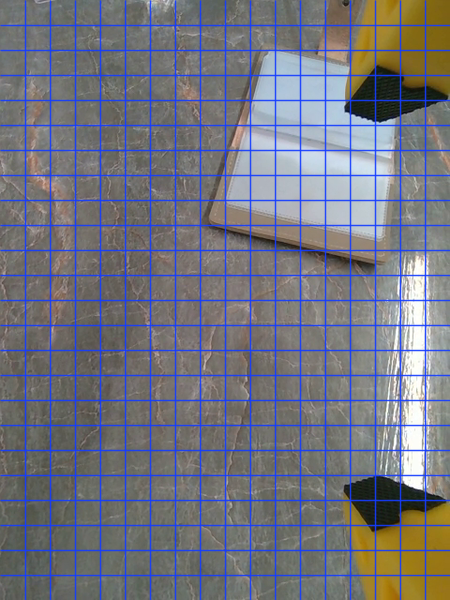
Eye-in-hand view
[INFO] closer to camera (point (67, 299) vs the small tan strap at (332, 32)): point (67, 299)
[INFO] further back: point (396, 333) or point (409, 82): point (396, 333)
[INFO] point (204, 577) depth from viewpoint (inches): 6.1
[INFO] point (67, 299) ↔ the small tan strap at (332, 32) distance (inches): 10.8
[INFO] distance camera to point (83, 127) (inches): 9.2
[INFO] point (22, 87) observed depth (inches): 9.5
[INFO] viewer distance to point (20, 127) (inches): 9.1
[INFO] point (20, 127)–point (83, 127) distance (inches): 1.5
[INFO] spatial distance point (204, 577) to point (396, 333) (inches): 5.9
